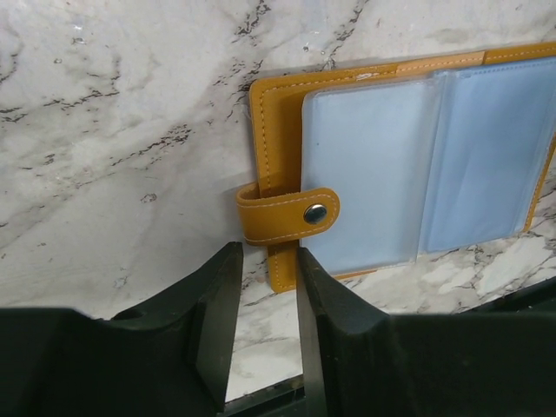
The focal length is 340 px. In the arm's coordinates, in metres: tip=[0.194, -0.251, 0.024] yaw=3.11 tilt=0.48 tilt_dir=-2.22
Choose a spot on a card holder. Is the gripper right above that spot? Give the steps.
Card holder: at (273, 204)
Going straight down, the gripper lands at: (261, 245)
Gap right in the image ~ 0.002 m
Gap up in the image ~ 0.028 m
Image right, in the arm's axes = (cos(yaw), sin(yaw)) = (cos(3.11), sin(3.11)) = (-1.000, 0.032)
Image up, in the arm's axes = (-sin(yaw), cos(yaw)) = (-0.032, -1.000)
Move = gap right * image right + gap up * image up = 0.002 * (-1.000, 0.032) + 0.028 * (-0.032, -1.000) = (-0.003, -0.028) m
Goal = tip + move = (0.194, -0.251) + (-0.003, -0.028) = (0.191, -0.279) m
Distance to move = sqrt((-0.003)**2 + (-0.028)**2) = 0.028 m
Lined up (within 0.02 m)? 0.028 >= 0.02, so no
